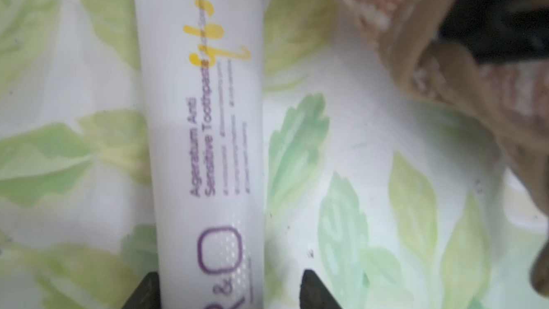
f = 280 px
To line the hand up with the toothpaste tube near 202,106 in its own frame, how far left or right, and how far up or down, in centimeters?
left by 1.0 centimeters, up by 5.9 centimeters

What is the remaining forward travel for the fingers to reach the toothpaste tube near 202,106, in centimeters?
1.1 centimeters

